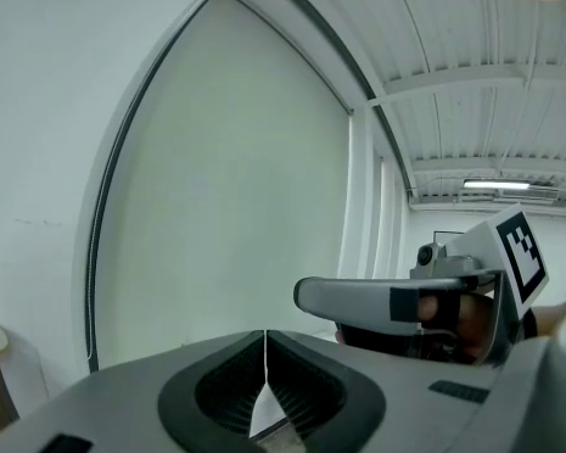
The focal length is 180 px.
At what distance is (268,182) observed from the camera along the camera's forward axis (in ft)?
3.062

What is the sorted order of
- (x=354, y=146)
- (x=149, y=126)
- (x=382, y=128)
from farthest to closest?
(x=382, y=128) > (x=354, y=146) > (x=149, y=126)

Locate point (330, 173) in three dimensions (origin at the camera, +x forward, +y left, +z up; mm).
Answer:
(1395, -368, 411)

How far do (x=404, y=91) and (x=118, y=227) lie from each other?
2438mm

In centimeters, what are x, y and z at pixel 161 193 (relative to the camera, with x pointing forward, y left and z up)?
(56.7, 42.6, 12.5)

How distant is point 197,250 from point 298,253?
62.8 cm

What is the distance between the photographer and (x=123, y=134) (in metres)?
0.458

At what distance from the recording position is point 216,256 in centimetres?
72.4

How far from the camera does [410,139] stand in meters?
2.322

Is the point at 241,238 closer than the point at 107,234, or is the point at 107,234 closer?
the point at 107,234

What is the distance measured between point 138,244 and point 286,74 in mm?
1296

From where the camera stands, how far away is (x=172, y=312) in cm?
58.3

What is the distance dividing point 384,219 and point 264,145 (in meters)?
1.993

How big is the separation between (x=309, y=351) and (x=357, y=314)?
4.9 cm

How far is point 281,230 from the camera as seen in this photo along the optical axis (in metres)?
1.005

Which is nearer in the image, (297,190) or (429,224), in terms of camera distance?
(297,190)

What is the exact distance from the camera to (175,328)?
1.929 feet

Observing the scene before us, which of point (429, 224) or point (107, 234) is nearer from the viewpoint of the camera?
point (107, 234)

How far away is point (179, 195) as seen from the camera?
61.6 centimetres

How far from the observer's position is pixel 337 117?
1522 millimetres

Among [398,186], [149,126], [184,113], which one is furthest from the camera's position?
[398,186]

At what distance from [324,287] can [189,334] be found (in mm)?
761

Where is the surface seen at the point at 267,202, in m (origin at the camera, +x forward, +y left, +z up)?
(0.930, 0.079, 0.122)
